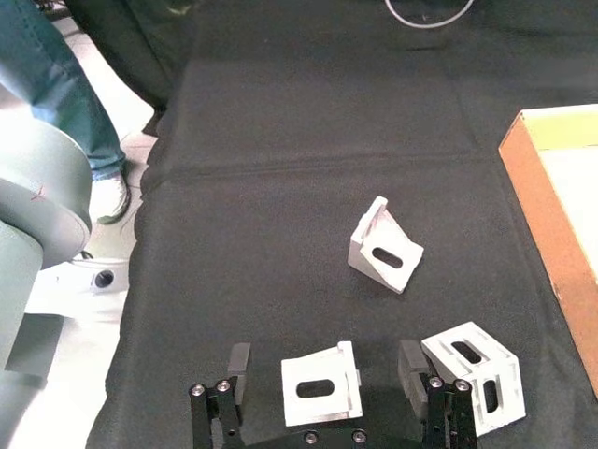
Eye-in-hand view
- At what distance from the camera does the surface at (496, 323) appear, in m? Roughly is fine. Answer in a sentence.
- It's roughly 0.23 m from the lens.
- Judging by depth only, is the surface at (429, 177) nearer to the viewer than the surface at (521, 422)?
- No
- Estimate the distance that separates the surface at (519, 319) and the surface at (118, 272). Report lengths in m. Roughly is fine. Tell me briefly.
- Close to 0.71 m.
- the depth at the surface at (118, 272), in m? Roughly is fine. Tell me briefly.
- About 0.74 m from the camera.
